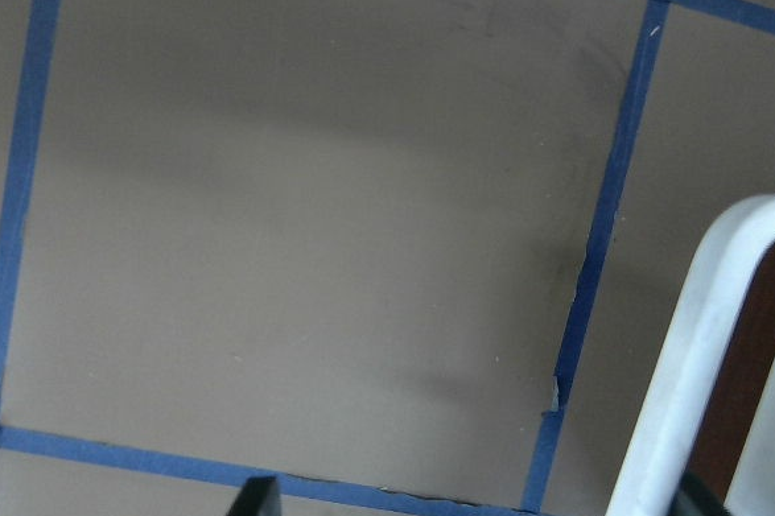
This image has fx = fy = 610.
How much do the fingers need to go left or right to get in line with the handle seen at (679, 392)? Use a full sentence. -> Centering the tool tip on the handle seen at (679, 392) calls for a sideways translation of 2.0 inches to the right.
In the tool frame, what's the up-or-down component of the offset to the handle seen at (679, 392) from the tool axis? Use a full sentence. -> In the eye-in-hand camera, the up/down gap between the gripper's aim and the handle seen at (679, 392) is 1.1 inches up.
